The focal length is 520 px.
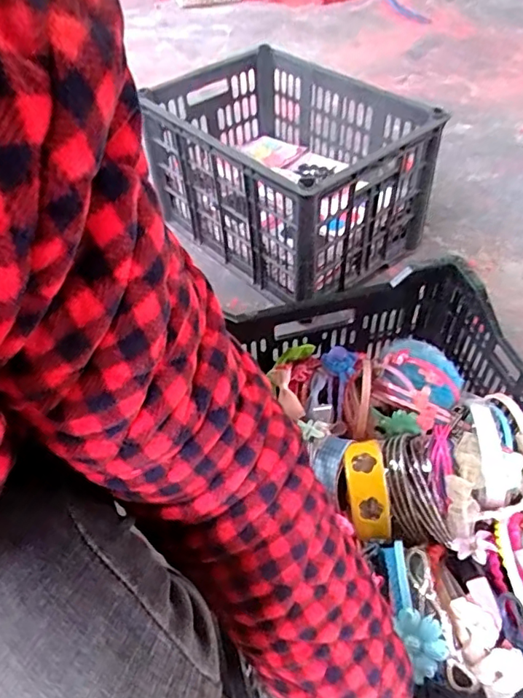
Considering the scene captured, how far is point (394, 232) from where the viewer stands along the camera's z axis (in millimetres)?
1011

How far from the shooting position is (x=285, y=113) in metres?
1.202

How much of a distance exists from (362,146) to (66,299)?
1025mm

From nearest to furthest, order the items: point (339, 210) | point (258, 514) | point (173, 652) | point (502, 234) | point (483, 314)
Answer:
point (173, 652) → point (258, 514) → point (483, 314) → point (339, 210) → point (502, 234)

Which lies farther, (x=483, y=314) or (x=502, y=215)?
(x=502, y=215)

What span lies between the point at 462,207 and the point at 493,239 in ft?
0.424

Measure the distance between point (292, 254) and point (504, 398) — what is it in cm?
42.4

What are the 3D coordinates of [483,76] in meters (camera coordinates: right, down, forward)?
(0.699, -0.858, 1.650)

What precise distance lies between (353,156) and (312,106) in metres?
0.142

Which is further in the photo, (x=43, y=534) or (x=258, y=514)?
(x=258, y=514)

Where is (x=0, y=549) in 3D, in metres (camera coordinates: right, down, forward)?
(-0.114, 0.087, 0.228)

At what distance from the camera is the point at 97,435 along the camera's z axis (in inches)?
8.56

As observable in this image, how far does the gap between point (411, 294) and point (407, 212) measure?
317 mm

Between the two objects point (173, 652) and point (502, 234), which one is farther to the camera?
point (502, 234)

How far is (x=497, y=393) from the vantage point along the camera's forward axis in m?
0.626

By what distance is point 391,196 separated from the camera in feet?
3.052

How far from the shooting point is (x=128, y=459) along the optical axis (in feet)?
0.757

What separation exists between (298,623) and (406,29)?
2.189 m

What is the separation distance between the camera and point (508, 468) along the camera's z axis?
0.573 m

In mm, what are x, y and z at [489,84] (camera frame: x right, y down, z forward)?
(695, -808, 1597)

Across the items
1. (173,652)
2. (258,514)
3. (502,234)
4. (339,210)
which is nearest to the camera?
(173,652)

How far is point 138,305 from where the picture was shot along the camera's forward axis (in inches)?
7.41

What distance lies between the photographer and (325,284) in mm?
962
